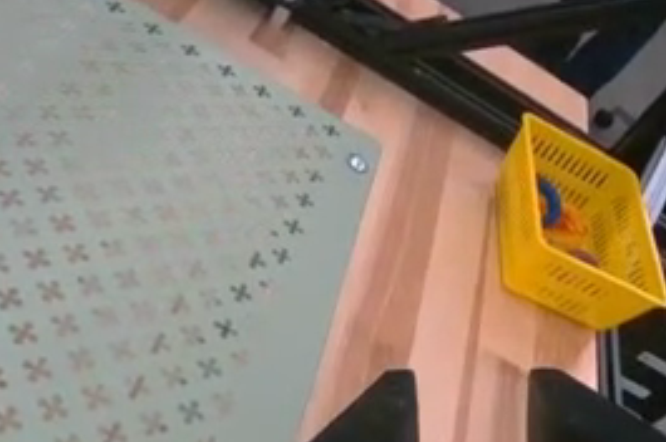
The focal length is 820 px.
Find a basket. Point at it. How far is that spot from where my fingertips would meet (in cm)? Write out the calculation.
Where the fingertips would meet: at (480, 404), depth ≈ 11.0 cm
Basket: at (604, 292), depth ≈ 55.8 cm
Ahead = object depth − fingertip depth = 55.8 − 11.0 = 44.8 cm
Right of the fingertips ≈ 12.7 cm
Down from the fingertips ≈ 0.2 cm
Straight-line distance = √(ahead² + right² + down²) = √(44.8² + 12.7² + 0.2²) = 46.6 cm
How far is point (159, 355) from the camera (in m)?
0.23
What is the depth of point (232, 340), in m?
0.24
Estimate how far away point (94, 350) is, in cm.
21.8
